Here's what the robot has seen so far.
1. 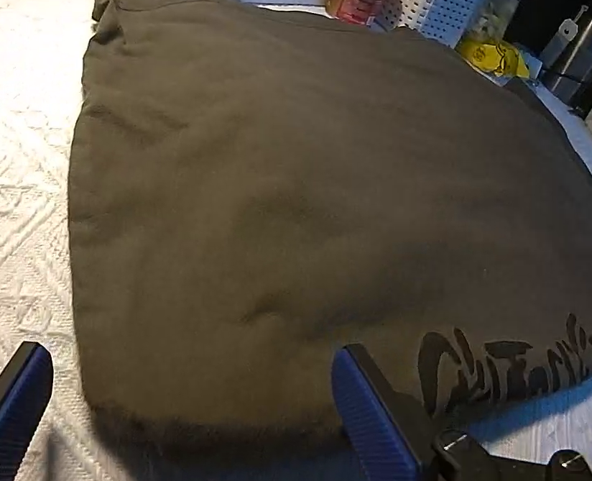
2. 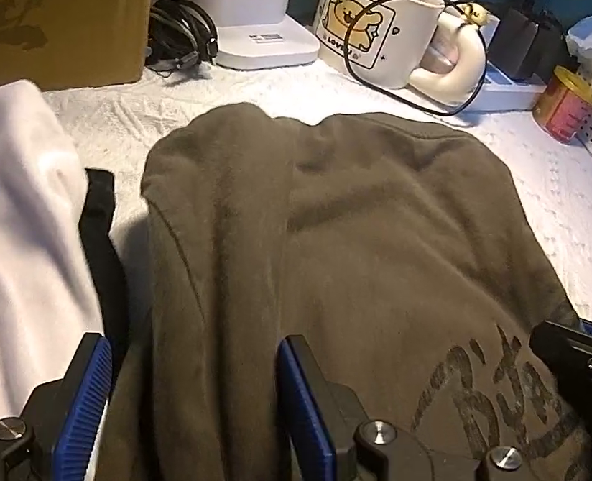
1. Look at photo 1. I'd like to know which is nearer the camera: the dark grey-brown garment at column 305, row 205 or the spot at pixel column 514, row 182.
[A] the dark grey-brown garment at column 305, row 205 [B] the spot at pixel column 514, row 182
A
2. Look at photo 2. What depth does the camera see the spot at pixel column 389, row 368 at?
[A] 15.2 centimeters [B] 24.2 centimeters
A
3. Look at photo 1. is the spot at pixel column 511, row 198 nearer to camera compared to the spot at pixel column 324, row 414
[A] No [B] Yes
A
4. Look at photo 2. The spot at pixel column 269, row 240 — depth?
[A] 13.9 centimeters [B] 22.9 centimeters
A
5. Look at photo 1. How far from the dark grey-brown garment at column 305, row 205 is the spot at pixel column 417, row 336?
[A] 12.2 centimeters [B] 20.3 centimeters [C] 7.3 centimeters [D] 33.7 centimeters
C
